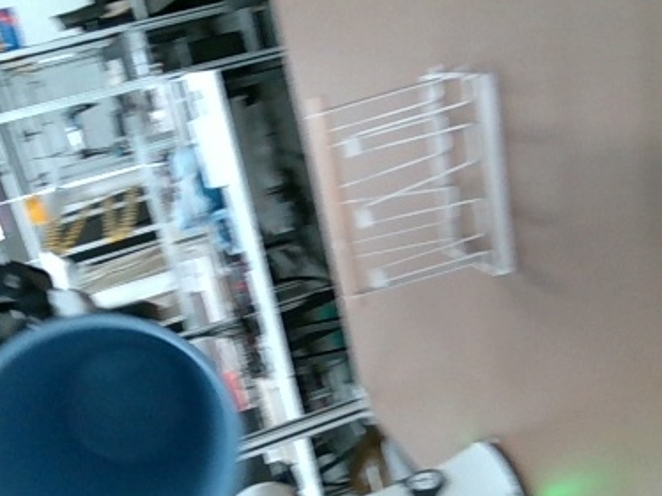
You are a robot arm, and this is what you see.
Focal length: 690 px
the spot at pixel (x=629, y=266) range from camera ... 637 millimetres
the cup at (x=91, y=447) camera distance ... 208 millimetres
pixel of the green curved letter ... Not found
pixel of the rack ... (x=418, y=183)
